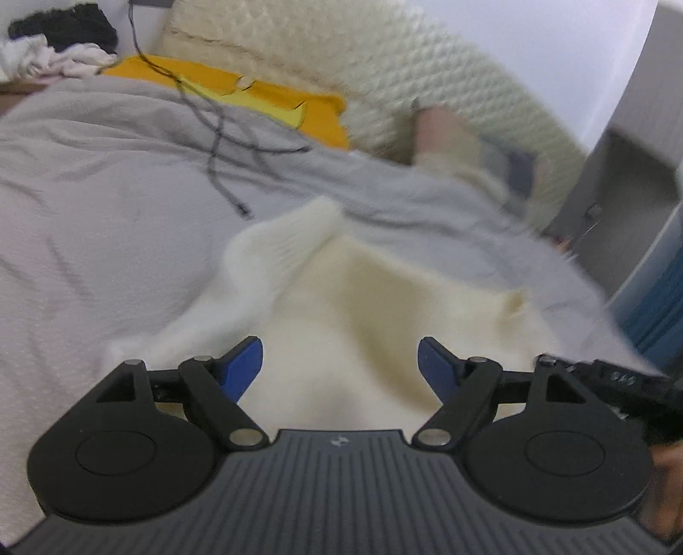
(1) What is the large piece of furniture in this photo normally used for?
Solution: Sleeping or resting
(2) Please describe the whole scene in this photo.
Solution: A bed with a wrinkled grey sheet fills most of the view, with a pale cloth bunched up in front of a black gripper. Further back there are a dark cable, a yellow-orange item, a multicoloured cushion and a cream quilted panel. Another black device is partly visible on the right.
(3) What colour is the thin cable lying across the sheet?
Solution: Black
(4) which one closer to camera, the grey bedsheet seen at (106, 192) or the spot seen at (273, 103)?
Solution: the grey bedsheet
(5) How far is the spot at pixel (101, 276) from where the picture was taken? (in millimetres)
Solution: 192 mm
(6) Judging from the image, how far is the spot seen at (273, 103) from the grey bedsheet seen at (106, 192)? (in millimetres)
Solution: 484 mm
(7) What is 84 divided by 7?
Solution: 12
